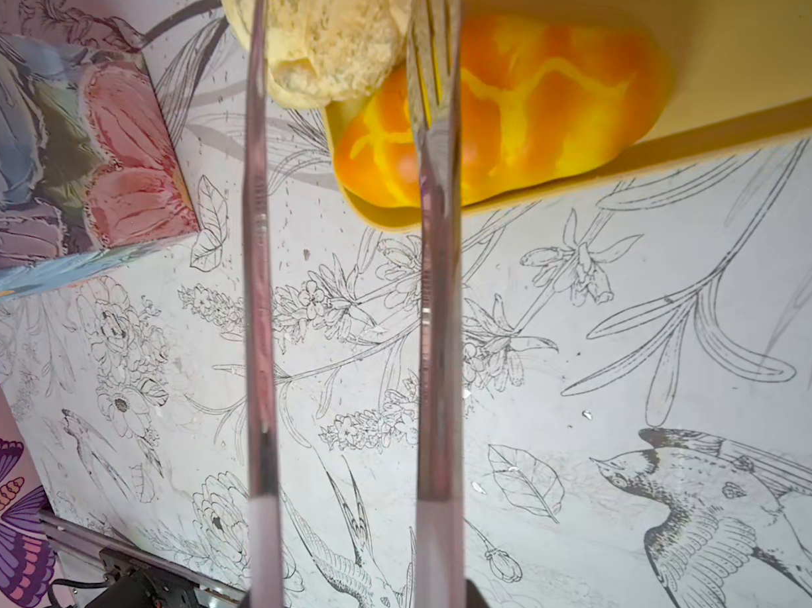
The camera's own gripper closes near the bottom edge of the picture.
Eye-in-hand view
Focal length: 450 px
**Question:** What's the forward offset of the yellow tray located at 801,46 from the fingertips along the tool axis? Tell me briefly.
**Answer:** 4.0 inches along the approach axis.

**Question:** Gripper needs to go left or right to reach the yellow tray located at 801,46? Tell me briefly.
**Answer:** For the yellow tray located at 801,46, it's right.

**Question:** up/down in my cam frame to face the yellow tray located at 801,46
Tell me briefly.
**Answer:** Should be up.

